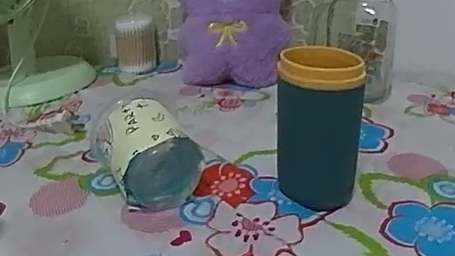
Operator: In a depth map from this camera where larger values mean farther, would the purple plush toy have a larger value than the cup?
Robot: yes
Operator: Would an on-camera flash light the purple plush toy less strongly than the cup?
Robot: yes
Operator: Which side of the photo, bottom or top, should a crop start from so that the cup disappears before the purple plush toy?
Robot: bottom
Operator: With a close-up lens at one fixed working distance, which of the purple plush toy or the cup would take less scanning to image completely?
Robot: the cup
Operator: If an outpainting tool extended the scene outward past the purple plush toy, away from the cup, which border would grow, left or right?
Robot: left
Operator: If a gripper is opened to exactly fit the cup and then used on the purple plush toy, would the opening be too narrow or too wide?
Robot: too narrow
